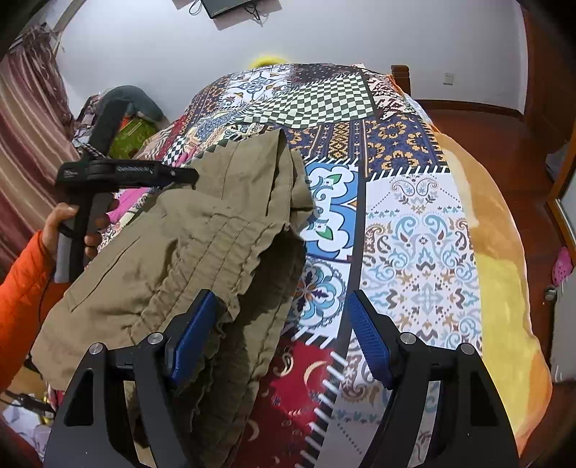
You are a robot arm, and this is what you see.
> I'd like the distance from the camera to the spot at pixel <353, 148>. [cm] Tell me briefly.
The camera sees the spot at pixel <353, 148> at a depth of 26.0 cm.
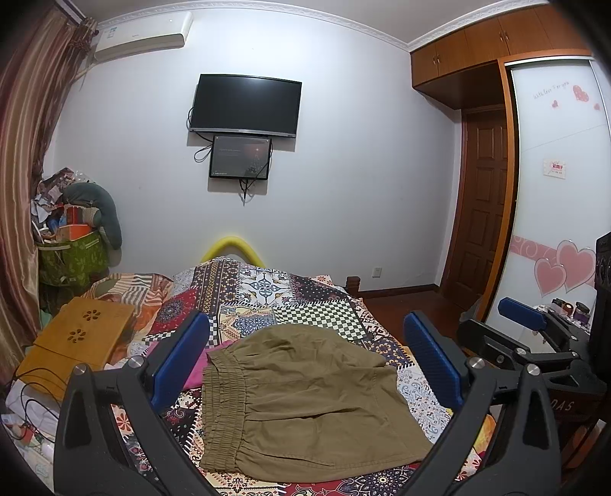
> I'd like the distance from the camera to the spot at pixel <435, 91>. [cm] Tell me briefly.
The camera sees the spot at pixel <435, 91> at a depth of 161.1 cm.
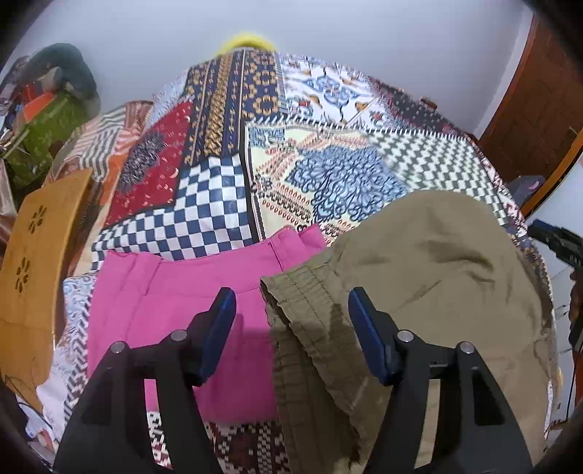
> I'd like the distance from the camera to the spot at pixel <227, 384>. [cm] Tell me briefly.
The camera sees the spot at pixel <227, 384> at a depth of 13.7 cm.
